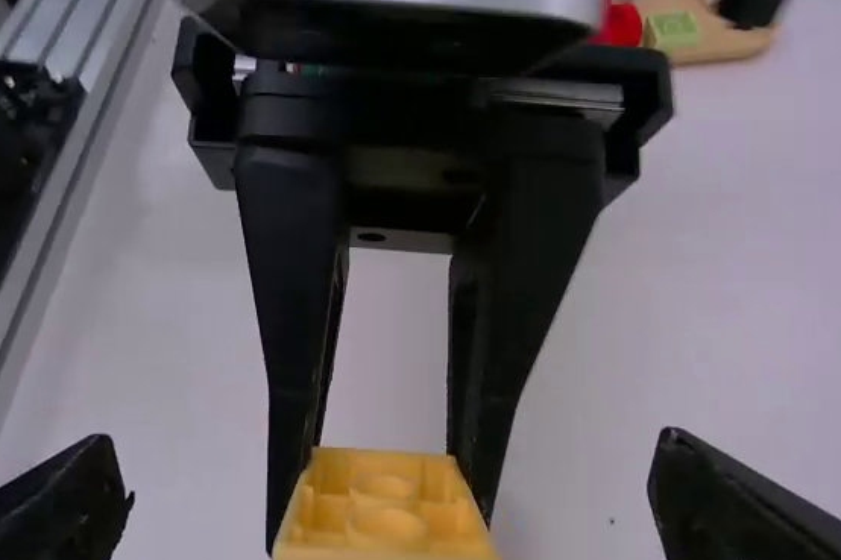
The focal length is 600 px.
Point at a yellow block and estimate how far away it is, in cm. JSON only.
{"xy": [383, 528], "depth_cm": 8.9}
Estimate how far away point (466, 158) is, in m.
0.112
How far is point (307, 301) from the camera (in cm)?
11.0
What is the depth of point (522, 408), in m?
0.309
